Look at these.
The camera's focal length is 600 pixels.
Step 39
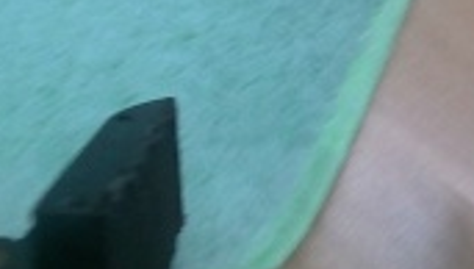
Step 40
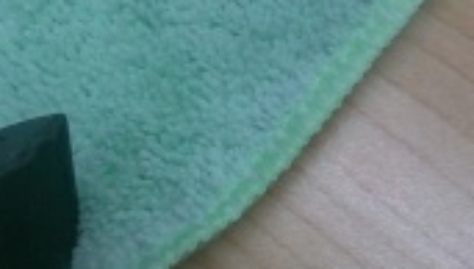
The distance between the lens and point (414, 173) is ten centimetres.
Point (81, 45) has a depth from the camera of ten centimetres.
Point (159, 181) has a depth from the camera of nine centimetres.
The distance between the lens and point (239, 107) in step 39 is fourteen centimetres.
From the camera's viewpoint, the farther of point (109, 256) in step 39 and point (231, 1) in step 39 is point (231, 1) in step 39.
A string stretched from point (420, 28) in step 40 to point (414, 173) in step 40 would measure three centimetres.
